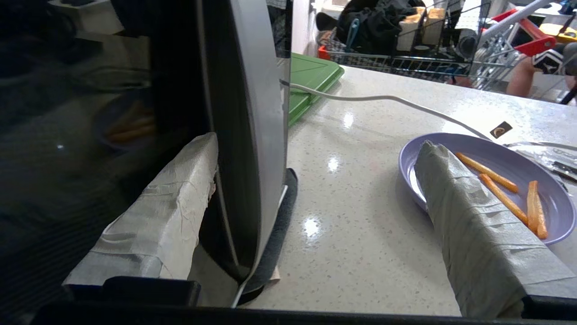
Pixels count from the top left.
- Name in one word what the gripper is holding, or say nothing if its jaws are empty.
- Nothing
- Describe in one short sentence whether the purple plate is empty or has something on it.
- The purple plate has some orange sticks on it.
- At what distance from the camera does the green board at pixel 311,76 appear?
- 0.564 m
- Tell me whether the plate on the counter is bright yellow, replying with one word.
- No
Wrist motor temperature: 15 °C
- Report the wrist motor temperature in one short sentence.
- The wrist motor temperature is 15 °C.
